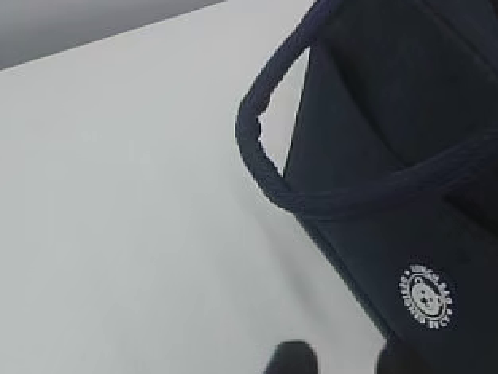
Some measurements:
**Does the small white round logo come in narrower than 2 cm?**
no

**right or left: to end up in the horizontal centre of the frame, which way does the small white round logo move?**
left

